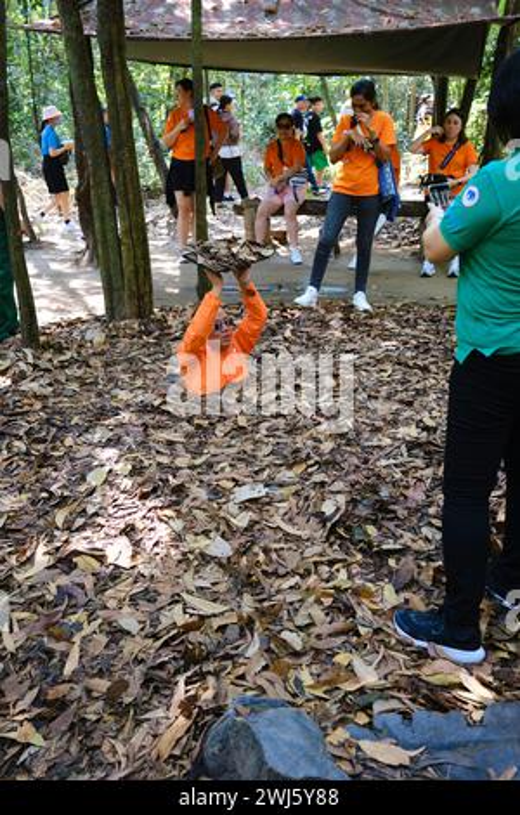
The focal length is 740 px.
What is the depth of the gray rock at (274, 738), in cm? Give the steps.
Edges: (204, 773), (346, 774)
Actual size ≈ 34.1 cm
Apparent size = sqrt((346 - 204)^2 + (774 - 773)^2) = 142 px
Depth = focal length * actual size / apparent size = 740 * 34.1 / 142 = 177.7 cm
